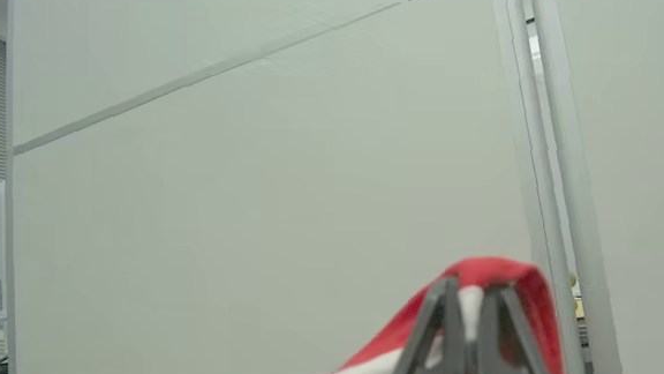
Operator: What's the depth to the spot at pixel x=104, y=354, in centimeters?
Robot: ~104.9 cm
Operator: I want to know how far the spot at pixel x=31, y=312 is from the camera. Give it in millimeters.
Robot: ~1192 mm
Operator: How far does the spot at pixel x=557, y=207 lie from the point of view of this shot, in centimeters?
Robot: ~64.9 cm
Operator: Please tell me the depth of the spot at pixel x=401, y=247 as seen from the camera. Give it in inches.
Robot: ~29.9 in
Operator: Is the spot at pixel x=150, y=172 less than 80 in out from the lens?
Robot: yes
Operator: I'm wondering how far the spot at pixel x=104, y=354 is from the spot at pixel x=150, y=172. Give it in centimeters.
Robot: ~32.0 cm
